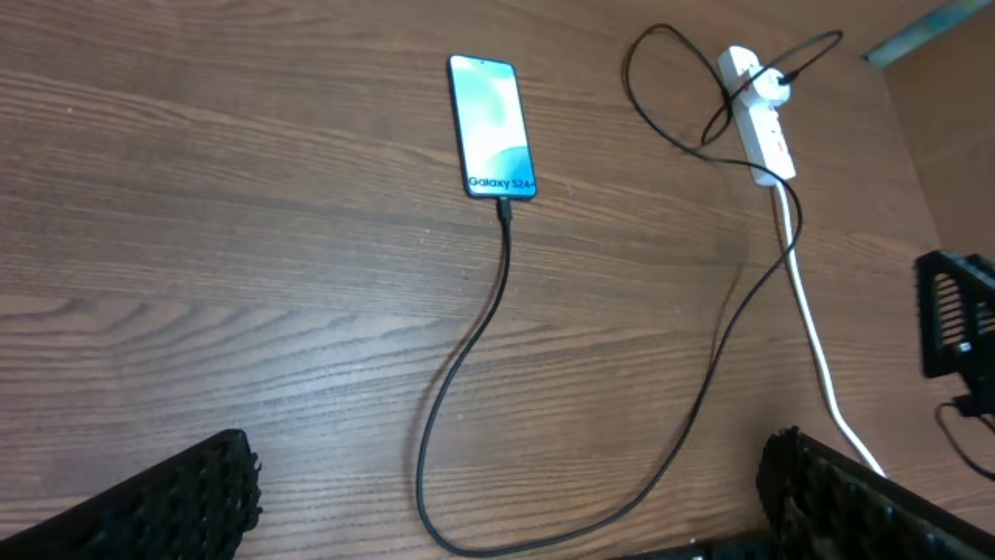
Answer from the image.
Right now, the phone at column 499, row 171 is forty-two centimetres from the gripper tips.
